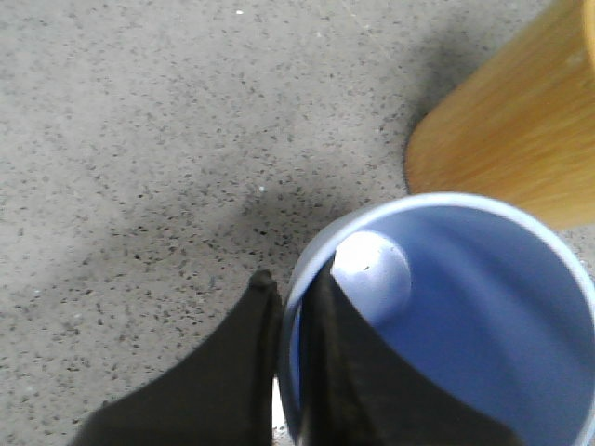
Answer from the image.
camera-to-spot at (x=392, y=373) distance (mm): 74
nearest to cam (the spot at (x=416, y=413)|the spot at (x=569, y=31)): spot at (x=416, y=413)
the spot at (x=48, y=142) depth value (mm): 225
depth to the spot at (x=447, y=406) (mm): 66
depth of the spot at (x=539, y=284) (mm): 129
